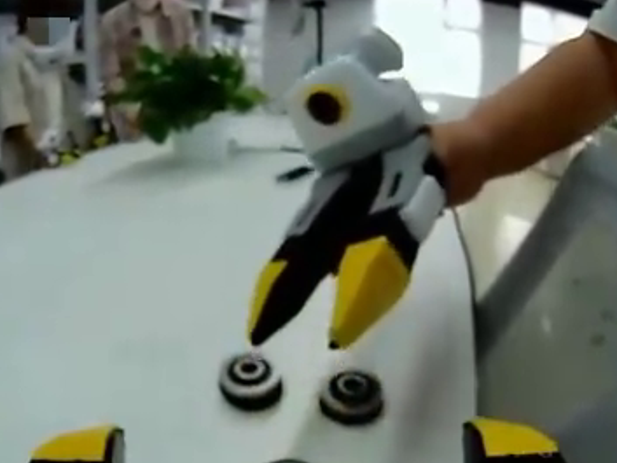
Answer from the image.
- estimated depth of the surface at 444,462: 18.5 centimeters.
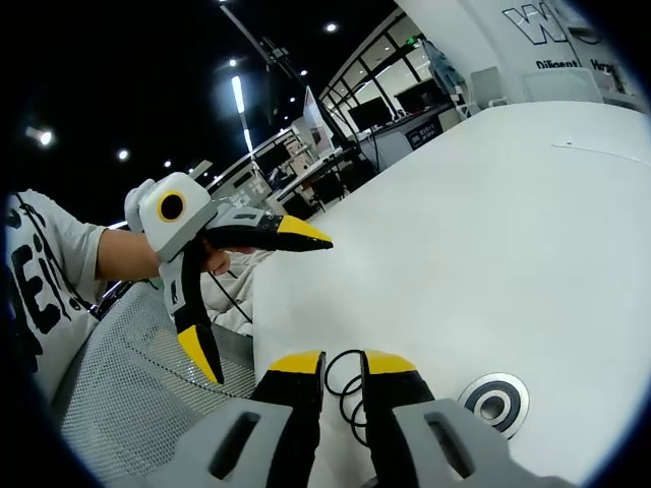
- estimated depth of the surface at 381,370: 8.1 centimeters.
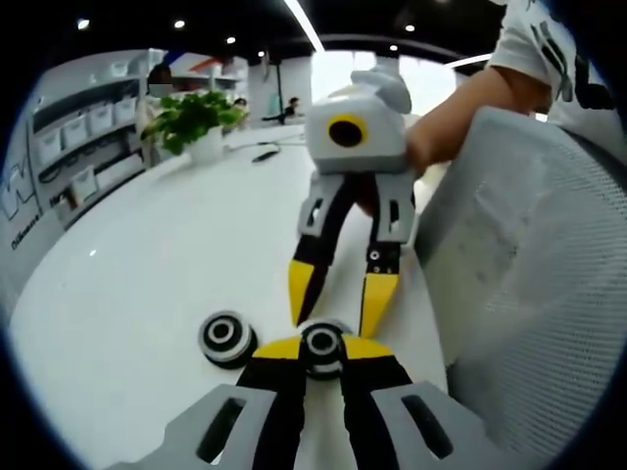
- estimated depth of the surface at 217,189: 40.1 centimeters.
